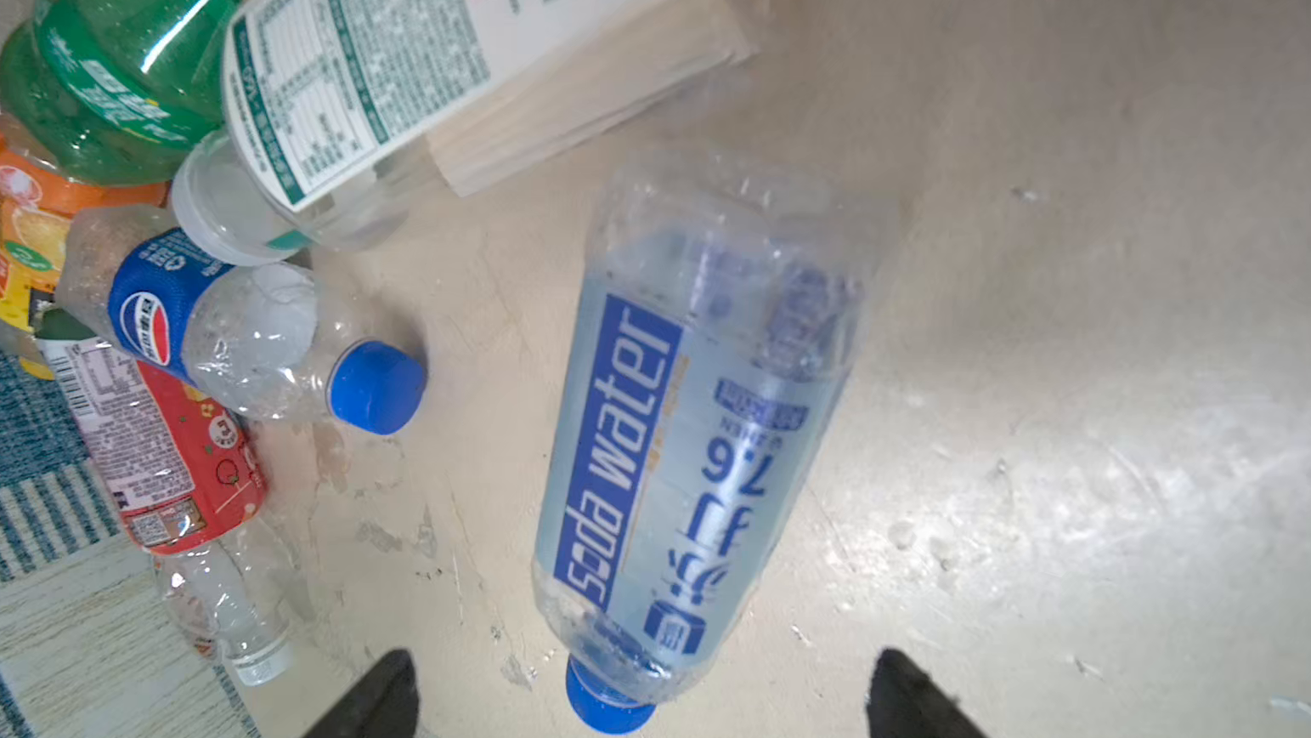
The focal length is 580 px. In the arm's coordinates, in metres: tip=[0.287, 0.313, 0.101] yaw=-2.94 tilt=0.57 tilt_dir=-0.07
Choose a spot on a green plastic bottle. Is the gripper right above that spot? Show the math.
Green plastic bottle: at (106, 70)
Where the gripper would land: (714, 587)
Error right in the picture ≈ -0.205 m
Error up in the picture ≈ 0.103 m
Picture right, in the arm's axes = (cos(yaw), sin(yaw)) = (cos(-2.94), sin(-2.94)) = (-0.980, -0.200)
Picture up, in the arm's axes = (-sin(yaw), cos(yaw)) = (0.200, -0.980)
Move = error right * picture right + error up * picture up = -0.205 * (-0.980, -0.200) + 0.103 * (0.200, -0.980) = (0.222, -0.060) m
Target = tip + move = (0.287, 0.313) + (0.222, -0.060) = (0.509, 0.253) m
Length of the move = sqrt(0.222^2 + (-0.060)^2) = 0.230 m
Lined up (within 0.02 m)? 0.230 >= 0.02, so no
